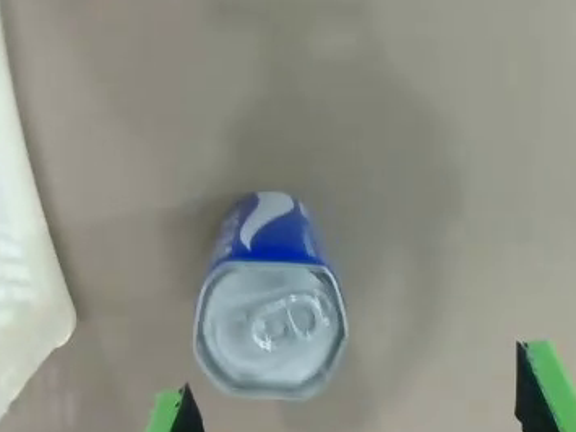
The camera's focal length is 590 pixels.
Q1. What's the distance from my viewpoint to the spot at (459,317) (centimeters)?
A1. 33.4

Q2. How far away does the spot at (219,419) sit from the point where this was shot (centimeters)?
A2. 33.8

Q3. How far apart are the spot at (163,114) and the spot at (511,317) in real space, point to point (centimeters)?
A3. 23.4

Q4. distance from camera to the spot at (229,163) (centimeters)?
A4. 31.0

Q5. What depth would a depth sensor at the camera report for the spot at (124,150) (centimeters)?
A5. 30.5

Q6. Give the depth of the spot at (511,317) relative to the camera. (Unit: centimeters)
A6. 33.6

